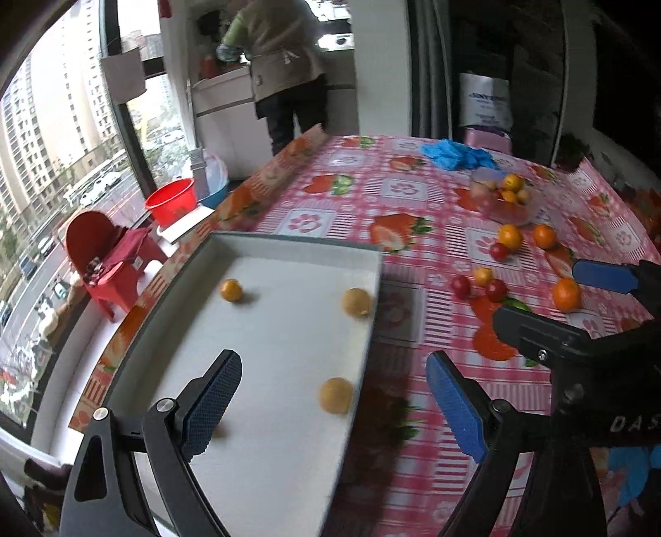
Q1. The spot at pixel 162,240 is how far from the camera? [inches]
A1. ~45.9 inches

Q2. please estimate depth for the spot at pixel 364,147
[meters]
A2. ~0.553 meters

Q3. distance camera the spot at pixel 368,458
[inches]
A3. ~5.9 inches

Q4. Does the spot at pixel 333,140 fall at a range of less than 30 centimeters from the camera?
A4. no

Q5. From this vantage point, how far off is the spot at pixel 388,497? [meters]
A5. ~0.127 meters

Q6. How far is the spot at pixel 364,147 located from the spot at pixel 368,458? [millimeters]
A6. ~609 millimeters

